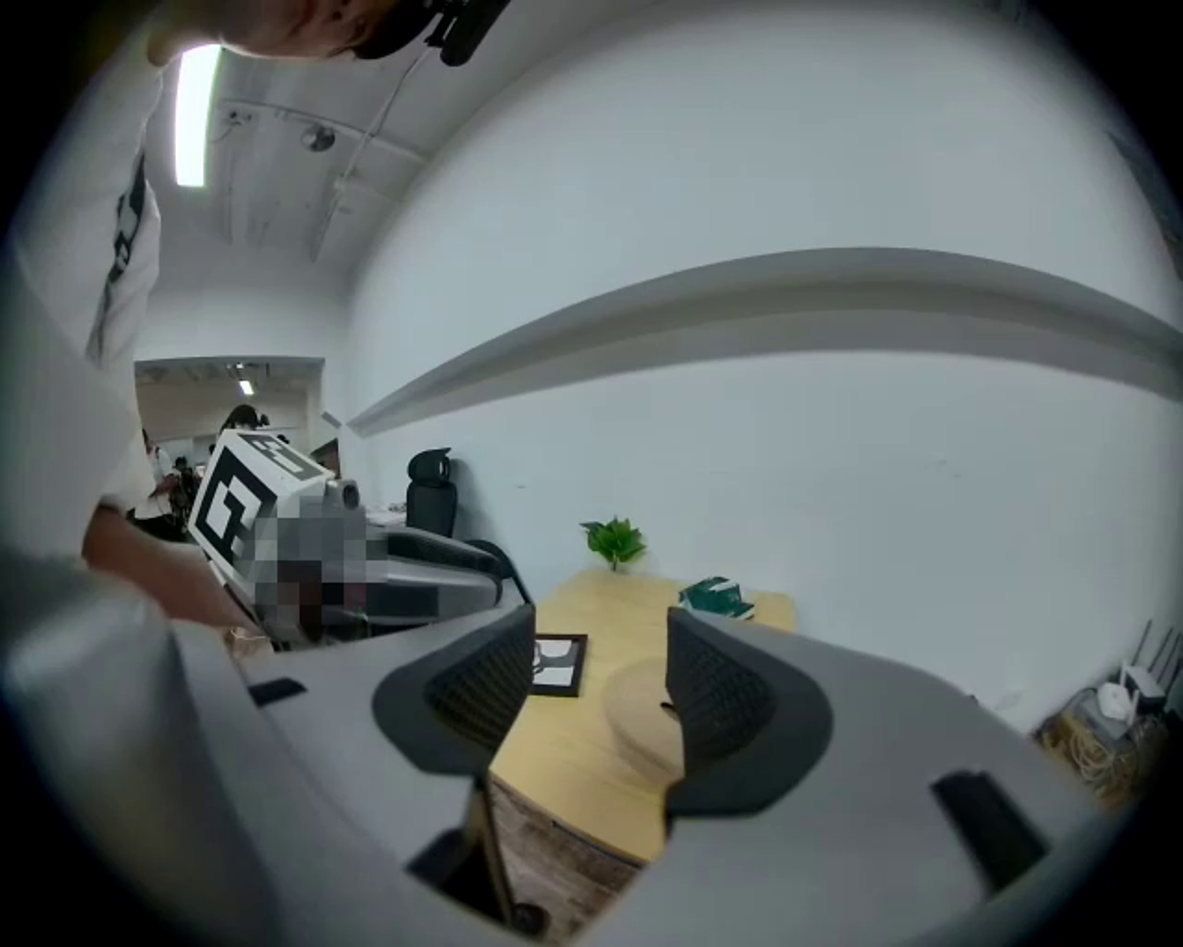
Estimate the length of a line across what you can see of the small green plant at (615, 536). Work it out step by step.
Physical span ~ 13.3 cm
Endpoints: (593, 550), (631, 527)
Span in the image = sqrt((631 - 593)**2 + (550 - 527)**2) = 44 px
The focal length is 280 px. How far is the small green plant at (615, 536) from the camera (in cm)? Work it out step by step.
Depth = focal length * physical span / span in the image = 280 * 13.3 / 44 = 84.6 cm
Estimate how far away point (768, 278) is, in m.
0.488
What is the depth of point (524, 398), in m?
0.990
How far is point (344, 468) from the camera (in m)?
2.903
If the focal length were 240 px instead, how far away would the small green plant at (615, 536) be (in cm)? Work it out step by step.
Depth = focal length * physical span / span in the image = 240 * 13.3 / 44 = 72.5 cm
